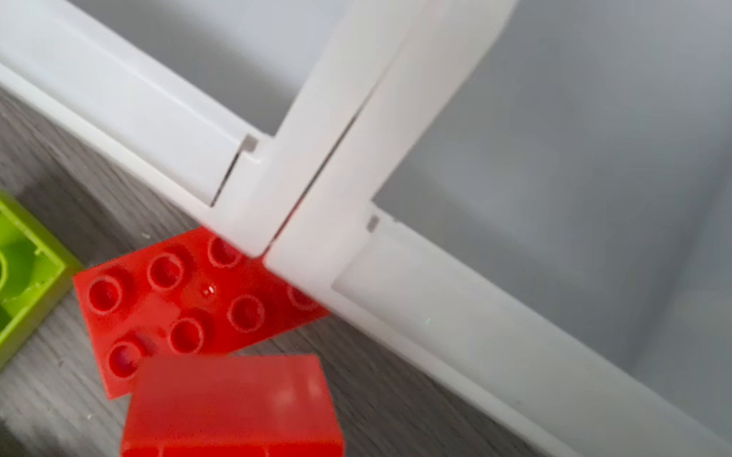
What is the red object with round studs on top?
It is a toy building brick.
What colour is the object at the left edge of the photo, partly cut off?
Lime green
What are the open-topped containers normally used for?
Storing or sorting things
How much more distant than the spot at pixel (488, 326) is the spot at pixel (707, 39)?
7.4 centimetres
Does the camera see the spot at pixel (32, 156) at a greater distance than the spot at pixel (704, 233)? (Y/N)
N
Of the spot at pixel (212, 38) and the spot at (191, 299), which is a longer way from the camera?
the spot at pixel (212, 38)
